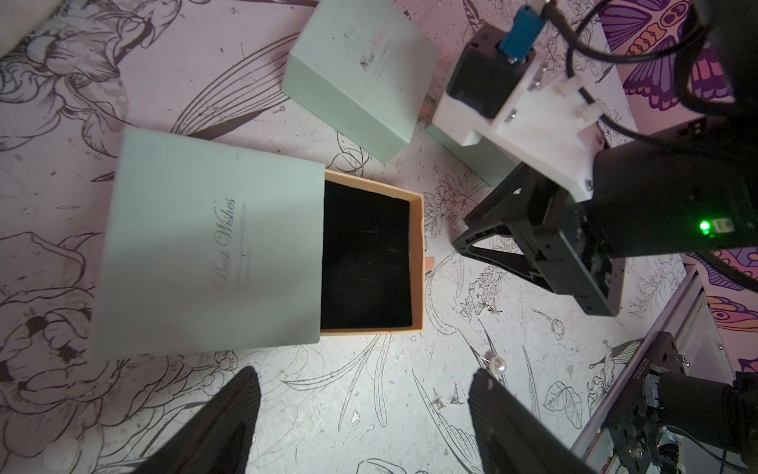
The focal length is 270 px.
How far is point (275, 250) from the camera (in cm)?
13.5
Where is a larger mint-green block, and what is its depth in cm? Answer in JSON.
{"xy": [361, 61], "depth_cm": 17.6}
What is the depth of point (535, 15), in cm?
12.3
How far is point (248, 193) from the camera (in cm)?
13.3
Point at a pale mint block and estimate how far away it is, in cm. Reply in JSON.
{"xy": [211, 262], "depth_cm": 12.2}
